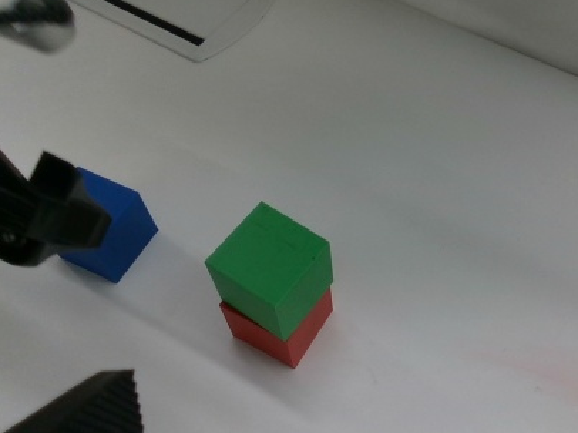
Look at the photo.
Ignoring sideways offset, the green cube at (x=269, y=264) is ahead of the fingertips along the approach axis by 24 centimetres.
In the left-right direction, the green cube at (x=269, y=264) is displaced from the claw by 7 centimetres to the left.
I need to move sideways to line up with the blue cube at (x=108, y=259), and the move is 20 centimetres to the left.
